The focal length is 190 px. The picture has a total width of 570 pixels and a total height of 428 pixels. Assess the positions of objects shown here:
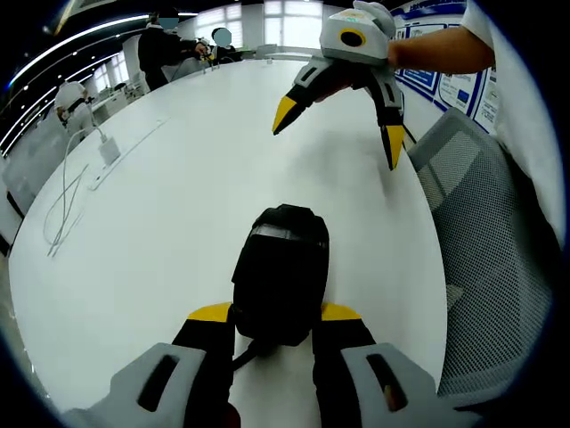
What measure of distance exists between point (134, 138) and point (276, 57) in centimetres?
281.7

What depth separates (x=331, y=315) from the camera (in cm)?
9.0

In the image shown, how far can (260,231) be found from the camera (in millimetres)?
84

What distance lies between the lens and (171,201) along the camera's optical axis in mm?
215

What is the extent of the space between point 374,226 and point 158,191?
0.287 meters

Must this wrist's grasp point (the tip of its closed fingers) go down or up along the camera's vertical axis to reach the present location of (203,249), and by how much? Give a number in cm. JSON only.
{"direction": "up", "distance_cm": 2.6}

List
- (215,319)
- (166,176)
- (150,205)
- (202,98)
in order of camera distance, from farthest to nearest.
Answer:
(202,98) → (166,176) → (150,205) → (215,319)

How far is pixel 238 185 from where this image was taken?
0.763ft

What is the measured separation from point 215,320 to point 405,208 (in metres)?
0.254

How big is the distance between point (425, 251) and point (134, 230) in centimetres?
36.2

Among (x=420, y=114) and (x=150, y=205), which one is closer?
(x=150, y=205)

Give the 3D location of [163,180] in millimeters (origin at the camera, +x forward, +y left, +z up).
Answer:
(240, 176, 54)

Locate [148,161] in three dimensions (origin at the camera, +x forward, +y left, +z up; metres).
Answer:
(0.274, 0.243, 0.101)

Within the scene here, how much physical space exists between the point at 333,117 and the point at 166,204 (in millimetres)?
382

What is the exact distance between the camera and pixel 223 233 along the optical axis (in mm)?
190

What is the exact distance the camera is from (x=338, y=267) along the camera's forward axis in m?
0.168

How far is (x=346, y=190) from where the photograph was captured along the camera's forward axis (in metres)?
0.232

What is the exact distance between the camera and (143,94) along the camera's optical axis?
276.7cm

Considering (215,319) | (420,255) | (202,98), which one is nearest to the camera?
(215,319)

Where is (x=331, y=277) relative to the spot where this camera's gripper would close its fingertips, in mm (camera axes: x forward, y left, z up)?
(46, -43, 3)

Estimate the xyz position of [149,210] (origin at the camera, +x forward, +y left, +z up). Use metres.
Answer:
(0.205, 0.173, 0.007)

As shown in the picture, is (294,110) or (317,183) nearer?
(294,110)

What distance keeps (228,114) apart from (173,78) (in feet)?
3.483

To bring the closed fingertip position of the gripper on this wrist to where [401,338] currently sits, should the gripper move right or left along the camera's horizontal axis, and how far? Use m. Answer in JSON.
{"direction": "right", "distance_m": 0.108}

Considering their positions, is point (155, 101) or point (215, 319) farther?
point (155, 101)

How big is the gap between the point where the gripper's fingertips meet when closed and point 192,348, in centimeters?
7.0

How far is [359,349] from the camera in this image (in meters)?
0.058
